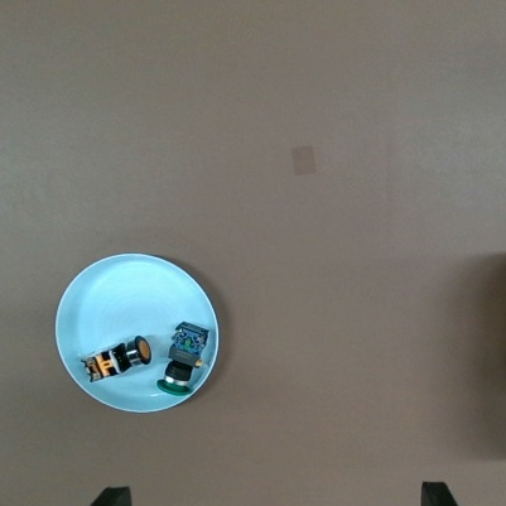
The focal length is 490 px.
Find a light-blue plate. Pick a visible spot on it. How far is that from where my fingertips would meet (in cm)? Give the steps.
Where the fingertips would meet: at (280, 493), depth ≈ 16.4 cm
Light-blue plate: at (125, 297), depth ≈ 56.4 cm
Ahead = object depth - fingertip depth = 56.4 - 16.4 = 40.0 cm
Right of the fingertips ≈ -20.4 cm
Down from the fingertips ≈ -7.5 cm
Total distance = sqrt(ahead^2 + right^2 + down^2) = sqrt(40.0^2 + (-20.4)^2 + (-7.5)^2) = 45.5 cm
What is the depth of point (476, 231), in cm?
55.1
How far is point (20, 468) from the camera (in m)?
0.599
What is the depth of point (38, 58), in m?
0.519
